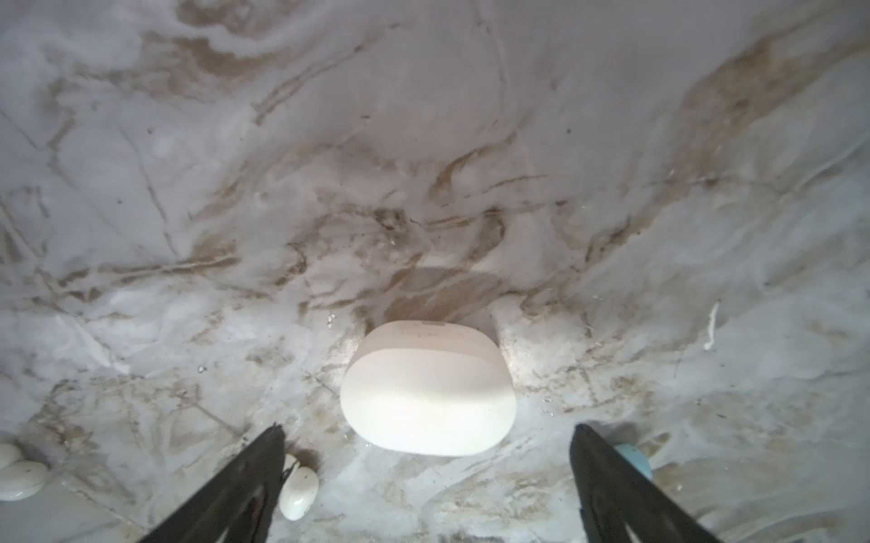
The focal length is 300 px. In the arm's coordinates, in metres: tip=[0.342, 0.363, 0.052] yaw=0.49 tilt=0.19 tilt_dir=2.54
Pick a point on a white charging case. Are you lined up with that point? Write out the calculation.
White charging case: pixel (427, 387)
Where the gripper would land: (432, 422)
Gap right in the image ~ -0.002 m
Gap up in the image ~ 0.013 m
Image right, in the arm's axes = (cos(yaw), sin(yaw)) = (cos(0.49), sin(0.49)) = (0.882, 0.471)
Image up, in the arm's axes = (-sin(yaw), cos(yaw)) = (-0.471, 0.882)
Move = gap right * image right + gap up * image up = -0.002 * (0.882, 0.471) + 0.013 * (-0.471, 0.882) = (-0.008, 0.011) m
Target = tip + move = (0.342, 0.363) + (-0.008, 0.011) = (0.334, 0.374) m
Length of the move = sqrt((-0.008)**2 + 0.011**2) = 0.014 m
Lined up (within 0.02 m)? 0.014 < 0.02, so yes
